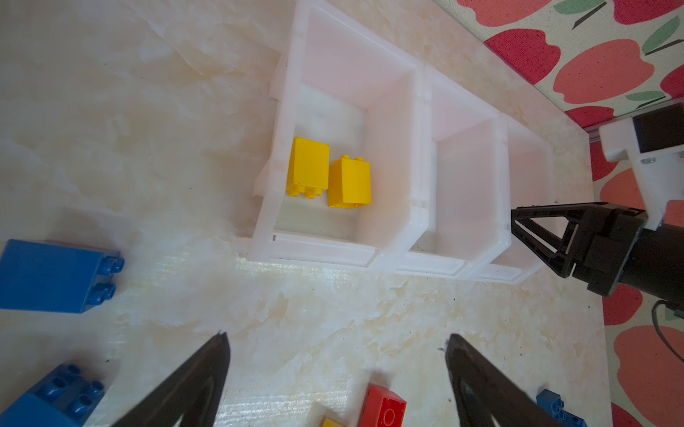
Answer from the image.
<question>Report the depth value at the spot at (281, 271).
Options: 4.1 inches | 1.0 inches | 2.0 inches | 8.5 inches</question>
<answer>8.5 inches</answer>
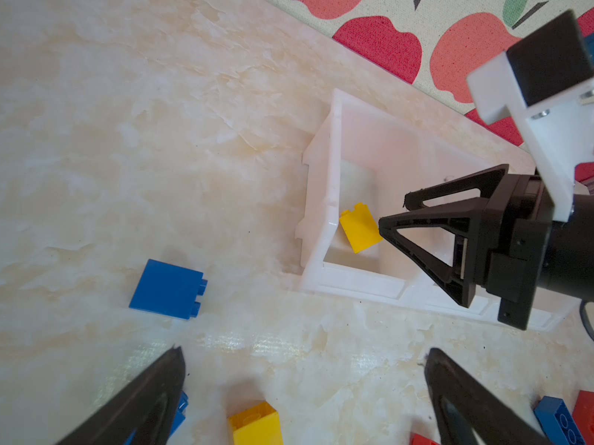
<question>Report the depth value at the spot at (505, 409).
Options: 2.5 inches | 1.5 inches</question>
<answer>2.5 inches</answer>
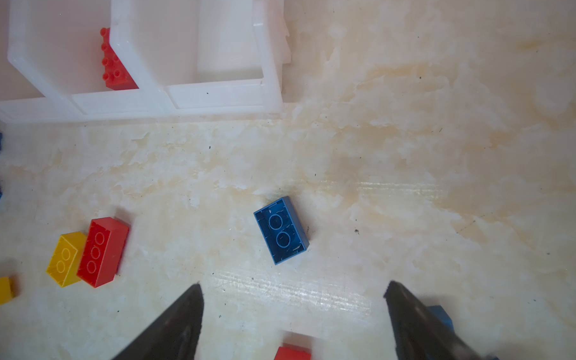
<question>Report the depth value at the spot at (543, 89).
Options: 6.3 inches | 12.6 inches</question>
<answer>6.3 inches</answer>
